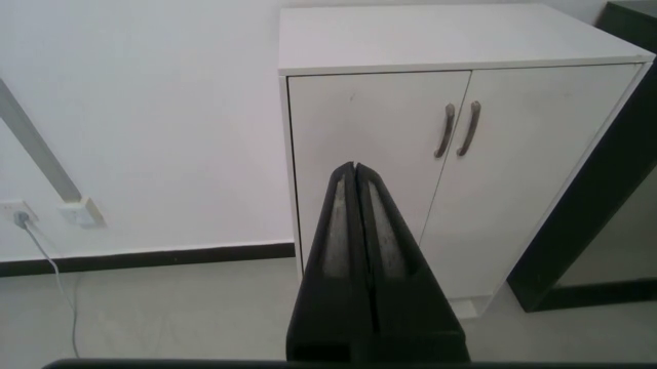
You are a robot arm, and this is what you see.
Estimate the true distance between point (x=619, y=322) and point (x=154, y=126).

1.550 metres.

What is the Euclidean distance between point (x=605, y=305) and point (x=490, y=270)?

0.604 metres.

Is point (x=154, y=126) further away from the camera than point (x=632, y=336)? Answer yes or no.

No.

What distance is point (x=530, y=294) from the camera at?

1.058 metres.

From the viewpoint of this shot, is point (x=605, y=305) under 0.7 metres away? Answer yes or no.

No.

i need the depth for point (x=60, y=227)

1.049 metres.

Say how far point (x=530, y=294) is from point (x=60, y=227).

1.501 metres.

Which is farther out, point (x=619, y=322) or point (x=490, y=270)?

Point (x=619, y=322).

